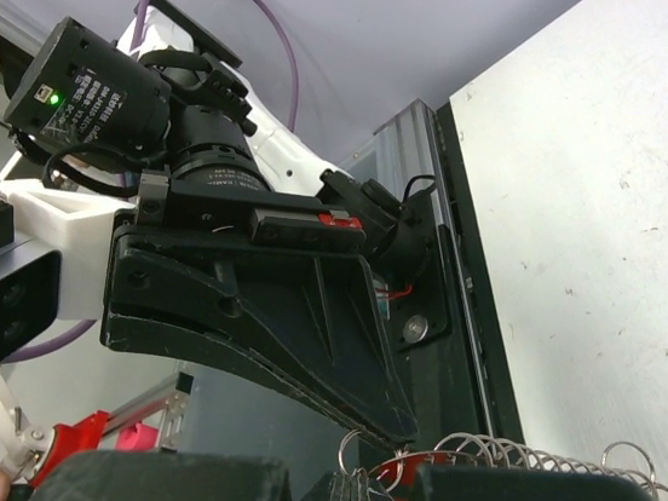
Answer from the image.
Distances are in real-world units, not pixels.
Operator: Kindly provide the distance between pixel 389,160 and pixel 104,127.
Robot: 17.8 in
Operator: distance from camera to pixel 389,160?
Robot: 24.7 in
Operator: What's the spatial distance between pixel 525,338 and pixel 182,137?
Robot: 11.7 in
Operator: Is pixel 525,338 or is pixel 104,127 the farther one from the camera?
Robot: Pixel 525,338
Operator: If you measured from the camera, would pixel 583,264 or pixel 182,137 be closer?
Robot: Pixel 182,137
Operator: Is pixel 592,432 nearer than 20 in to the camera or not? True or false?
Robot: True
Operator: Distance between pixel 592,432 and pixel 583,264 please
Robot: 4.9 in
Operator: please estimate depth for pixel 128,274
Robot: 6.3 in
